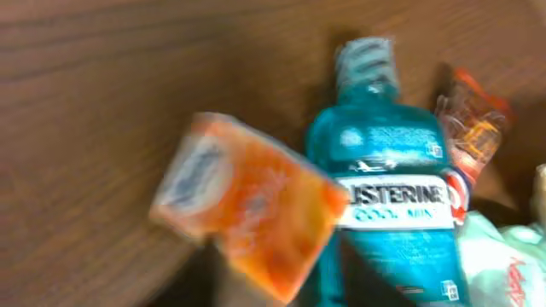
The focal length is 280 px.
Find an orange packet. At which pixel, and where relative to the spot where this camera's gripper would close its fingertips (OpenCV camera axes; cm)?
[473,128], offset (13.1, -5.0, 8.2)

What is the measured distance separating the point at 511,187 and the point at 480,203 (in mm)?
30

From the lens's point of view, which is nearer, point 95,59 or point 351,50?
point 95,59

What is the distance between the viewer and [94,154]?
0.451ft

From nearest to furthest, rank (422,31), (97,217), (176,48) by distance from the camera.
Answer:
(97,217), (176,48), (422,31)

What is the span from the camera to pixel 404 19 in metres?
0.196

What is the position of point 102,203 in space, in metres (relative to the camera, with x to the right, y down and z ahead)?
(-0.082, 0.025, 0.135)

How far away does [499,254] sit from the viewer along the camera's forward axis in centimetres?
14.7

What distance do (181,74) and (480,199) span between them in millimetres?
207

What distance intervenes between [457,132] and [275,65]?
123mm

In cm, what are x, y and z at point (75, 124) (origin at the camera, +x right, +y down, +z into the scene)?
(-9.8, -1.4, 13.8)

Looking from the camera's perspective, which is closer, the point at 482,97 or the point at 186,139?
the point at 186,139

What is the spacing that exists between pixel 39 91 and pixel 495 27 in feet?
1.009

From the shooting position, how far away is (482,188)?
0.187 metres

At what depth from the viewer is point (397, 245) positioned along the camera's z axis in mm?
119

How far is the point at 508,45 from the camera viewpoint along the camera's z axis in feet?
0.697

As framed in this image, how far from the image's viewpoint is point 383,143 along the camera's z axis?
0.133 metres

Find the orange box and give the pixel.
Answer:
(255,217)

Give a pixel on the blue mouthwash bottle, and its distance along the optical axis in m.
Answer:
(397, 212), 0.122 m

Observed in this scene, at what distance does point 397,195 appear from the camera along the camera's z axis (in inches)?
4.90
